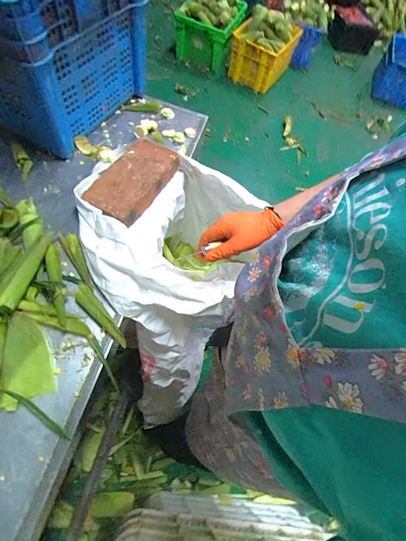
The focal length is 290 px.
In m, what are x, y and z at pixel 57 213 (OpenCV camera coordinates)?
(-0.309, -0.121, 0.618)

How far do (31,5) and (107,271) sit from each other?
42.8cm

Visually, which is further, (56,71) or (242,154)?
(242,154)

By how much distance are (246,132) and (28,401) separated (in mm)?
2171

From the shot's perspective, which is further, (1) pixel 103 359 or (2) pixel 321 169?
(2) pixel 321 169

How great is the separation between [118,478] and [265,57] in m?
2.81

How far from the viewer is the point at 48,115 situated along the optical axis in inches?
25.32

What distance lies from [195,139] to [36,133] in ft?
1.27

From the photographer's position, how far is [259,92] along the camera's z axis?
7.501 feet

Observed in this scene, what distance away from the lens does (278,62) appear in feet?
7.50

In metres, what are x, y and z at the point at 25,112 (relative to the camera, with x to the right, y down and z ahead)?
(-0.379, -0.336, 0.627)

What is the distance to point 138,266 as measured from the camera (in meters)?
0.52

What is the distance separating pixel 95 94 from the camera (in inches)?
27.81

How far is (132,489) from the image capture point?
1023 mm

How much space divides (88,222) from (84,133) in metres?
0.30

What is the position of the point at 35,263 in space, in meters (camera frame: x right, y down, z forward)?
(-0.294, -0.012, 0.508)

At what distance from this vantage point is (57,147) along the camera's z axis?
715 mm

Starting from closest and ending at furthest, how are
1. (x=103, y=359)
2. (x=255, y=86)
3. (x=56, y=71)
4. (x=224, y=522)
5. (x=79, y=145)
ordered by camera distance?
(x=103, y=359), (x=56, y=71), (x=79, y=145), (x=224, y=522), (x=255, y=86)

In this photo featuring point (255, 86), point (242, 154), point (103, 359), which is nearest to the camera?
point (103, 359)

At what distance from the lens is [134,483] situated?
3.424ft

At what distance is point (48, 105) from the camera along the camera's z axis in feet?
2.05

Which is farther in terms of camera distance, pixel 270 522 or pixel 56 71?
pixel 270 522

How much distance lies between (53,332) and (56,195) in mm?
322
